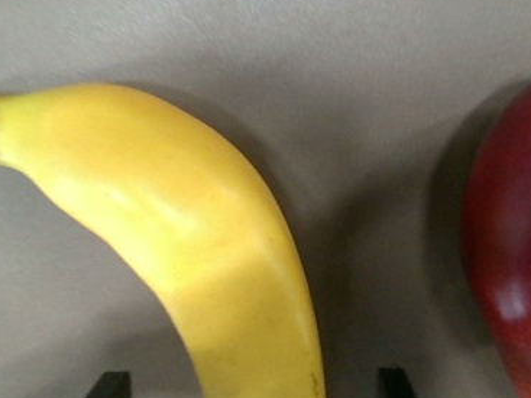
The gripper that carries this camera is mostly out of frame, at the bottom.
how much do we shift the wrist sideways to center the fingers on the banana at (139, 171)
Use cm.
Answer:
2.5 cm left
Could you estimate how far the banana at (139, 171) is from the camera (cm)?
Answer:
about 13.0 cm
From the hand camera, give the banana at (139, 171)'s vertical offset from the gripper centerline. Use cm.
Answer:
6.7 cm up
